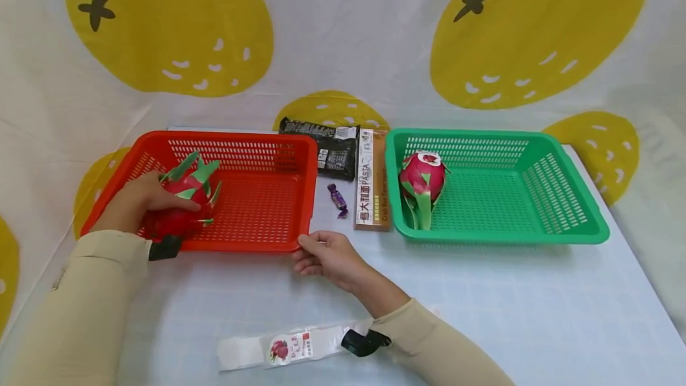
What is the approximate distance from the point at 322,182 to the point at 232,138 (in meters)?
0.212

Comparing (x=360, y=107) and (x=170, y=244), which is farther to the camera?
(x=360, y=107)

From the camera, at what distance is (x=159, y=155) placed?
60.0 cm

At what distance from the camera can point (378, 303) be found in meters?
0.396

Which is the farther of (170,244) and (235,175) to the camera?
(235,175)

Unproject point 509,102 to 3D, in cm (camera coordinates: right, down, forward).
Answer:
(35.8, -21.7, 64.1)

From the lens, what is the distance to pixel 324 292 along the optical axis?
526 millimetres

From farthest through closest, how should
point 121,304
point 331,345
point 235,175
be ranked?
point 235,175 > point 331,345 > point 121,304

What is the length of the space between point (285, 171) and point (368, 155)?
187 mm

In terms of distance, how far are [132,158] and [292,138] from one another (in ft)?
0.977

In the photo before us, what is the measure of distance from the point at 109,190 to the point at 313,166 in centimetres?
34.9

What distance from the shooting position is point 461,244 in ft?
1.906

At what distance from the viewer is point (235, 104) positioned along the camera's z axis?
0.686m

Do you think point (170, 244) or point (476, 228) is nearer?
point (170, 244)

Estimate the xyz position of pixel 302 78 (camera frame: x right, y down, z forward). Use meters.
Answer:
(-0.085, -0.270, 0.623)

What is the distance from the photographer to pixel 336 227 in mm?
591

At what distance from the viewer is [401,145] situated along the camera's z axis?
62.9 cm

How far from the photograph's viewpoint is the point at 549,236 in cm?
57.3

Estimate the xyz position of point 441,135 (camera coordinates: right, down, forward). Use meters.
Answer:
(0.208, -0.134, 0.630)

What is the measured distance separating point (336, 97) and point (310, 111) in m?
0.075

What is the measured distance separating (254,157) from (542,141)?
593mm

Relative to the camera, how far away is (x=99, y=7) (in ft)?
1.455

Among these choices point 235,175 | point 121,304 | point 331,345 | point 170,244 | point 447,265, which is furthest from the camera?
point 235,175
